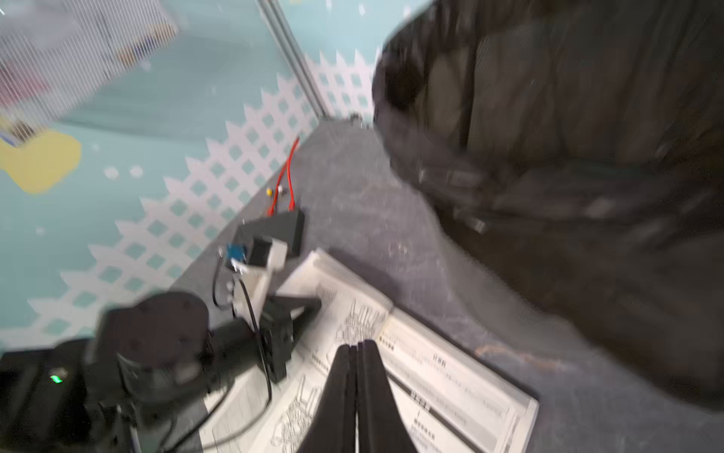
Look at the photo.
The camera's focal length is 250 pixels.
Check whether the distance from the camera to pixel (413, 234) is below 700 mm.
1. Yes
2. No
1
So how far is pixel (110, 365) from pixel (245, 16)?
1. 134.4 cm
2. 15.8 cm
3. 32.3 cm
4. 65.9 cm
4
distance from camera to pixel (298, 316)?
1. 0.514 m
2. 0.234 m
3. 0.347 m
3
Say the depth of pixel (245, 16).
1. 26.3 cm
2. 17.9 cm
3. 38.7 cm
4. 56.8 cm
4
